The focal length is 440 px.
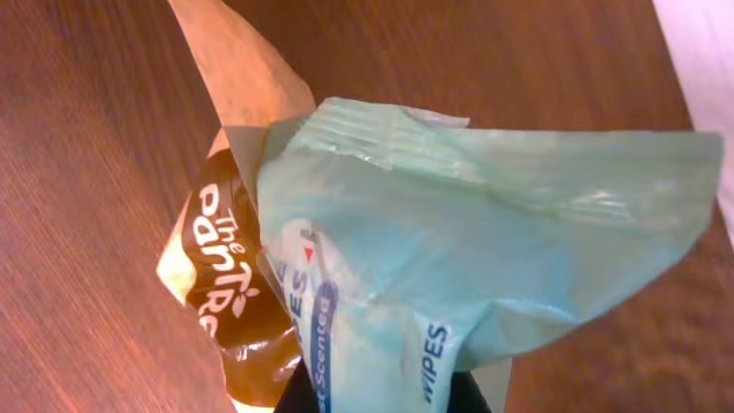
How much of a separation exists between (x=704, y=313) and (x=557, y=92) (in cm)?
26.1

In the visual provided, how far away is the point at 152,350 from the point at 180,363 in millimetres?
19

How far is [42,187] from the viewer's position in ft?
0.868

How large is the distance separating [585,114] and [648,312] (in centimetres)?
18.7

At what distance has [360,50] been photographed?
30.5cm

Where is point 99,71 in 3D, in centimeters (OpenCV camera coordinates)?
(-15.8, -8.0, 26.8)

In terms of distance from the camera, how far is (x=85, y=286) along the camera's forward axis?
0.272m

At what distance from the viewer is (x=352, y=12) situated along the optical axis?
0.303m

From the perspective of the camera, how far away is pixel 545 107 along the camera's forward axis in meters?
0.343

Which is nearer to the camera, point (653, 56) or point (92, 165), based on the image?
point (92, 165)

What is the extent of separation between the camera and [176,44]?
0.911 ft

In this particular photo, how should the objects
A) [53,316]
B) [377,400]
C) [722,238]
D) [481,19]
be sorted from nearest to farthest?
[377,400], [53,316], [481,19], [722,238]

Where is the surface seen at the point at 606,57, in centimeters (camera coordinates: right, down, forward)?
(20.1, -12.5, 35.5)

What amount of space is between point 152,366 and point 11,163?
0.471 ft

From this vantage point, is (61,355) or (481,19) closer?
(61,355)

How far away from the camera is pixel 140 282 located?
0.278m

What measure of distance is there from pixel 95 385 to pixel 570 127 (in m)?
0.382

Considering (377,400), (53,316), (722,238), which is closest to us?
(377,400)

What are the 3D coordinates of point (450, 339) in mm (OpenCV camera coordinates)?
(12, 19, 63)

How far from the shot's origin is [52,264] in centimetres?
26.7

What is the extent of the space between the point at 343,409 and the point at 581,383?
37.6cm

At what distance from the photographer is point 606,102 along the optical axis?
0.357 m
